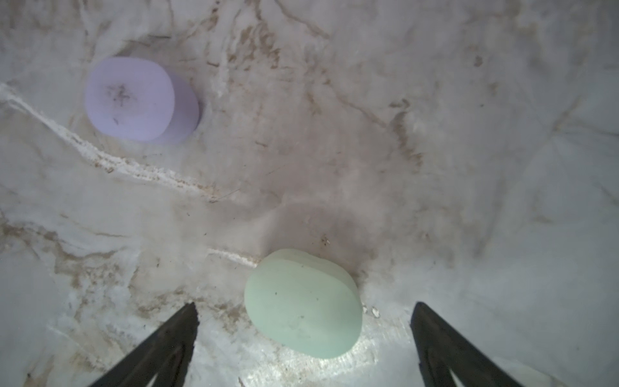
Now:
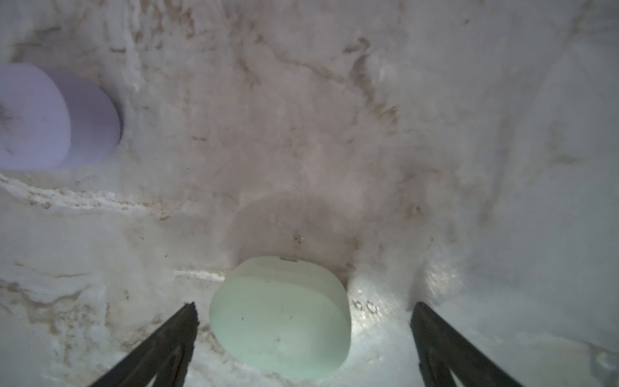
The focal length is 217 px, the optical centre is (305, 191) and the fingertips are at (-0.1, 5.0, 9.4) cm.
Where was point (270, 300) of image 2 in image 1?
[300, 282]
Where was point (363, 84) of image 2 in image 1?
[400, 132]
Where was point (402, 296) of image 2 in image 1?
[403, 307]
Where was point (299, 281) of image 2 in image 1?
[325, 272]
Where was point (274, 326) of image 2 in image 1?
[300, 306]
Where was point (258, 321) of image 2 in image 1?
[286, 299]
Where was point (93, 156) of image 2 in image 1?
[173, 139]
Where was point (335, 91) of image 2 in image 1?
[377, 132]
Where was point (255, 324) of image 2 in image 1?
[282, 301]
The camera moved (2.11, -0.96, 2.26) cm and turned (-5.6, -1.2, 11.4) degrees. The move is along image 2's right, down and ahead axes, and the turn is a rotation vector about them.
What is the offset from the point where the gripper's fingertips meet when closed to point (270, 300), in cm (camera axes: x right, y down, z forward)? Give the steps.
In image 1: (300, 282)
Lens distortion: small
With the camera's turn undone = (300, 282) rotated by (5.6, 1.2, -11.4) degrees = (320, 257)
Parallax in x = 320 - 270 = 50 px
Pixels from centre = 320 - 305 = 15 px
Depth = (focal length × move right - pixels from centre × move ahead) / parallax = (217 × 2.11 - 15 × 2.26) / 50 = (457.87 - 33.9) / 50 = 423.97 / 50 = 8.5 cm
Right of the camera ≈ -1.4 cm
Down from the camera ≈ 4.0 cm
Offset = (right, down, depth) - fingertips = (-1.4, 4.0, 8.5) - (-0.1, 5.0, 9.4) = (-1.3, -1.0, -0.9) cm
Between the fingers? maybe
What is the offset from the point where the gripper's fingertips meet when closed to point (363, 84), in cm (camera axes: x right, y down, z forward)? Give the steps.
In image 1: (400, 132)
Lens distortion: small
With the camera's turn undone = (400, 132) rotated by (5.6, 1.2, -11.4) degrees = (393, 89)
Parallax in x = 393 - 363 = 30 px
Pixels from centre = 393 - 305 = 88 px
Depth = (focal length × move right - pixels from centre × move ahead) / parallax = (217 × 2.11 - 88 × 2.26) / 30 = (457.87 - 198.88) / 30 = 258.99 / 30 = 8.6 cm
Right of the camera ≈ 2.3 cm
Down from the camera ≈ -4.0 cm
Offset = (right, down, depth) - fingertips = (2.3, -4.0, 8.6) - (-0.1, 5.0, 9.4) = (2.4, -9.0, -0.8) cm
Between the fingers? no
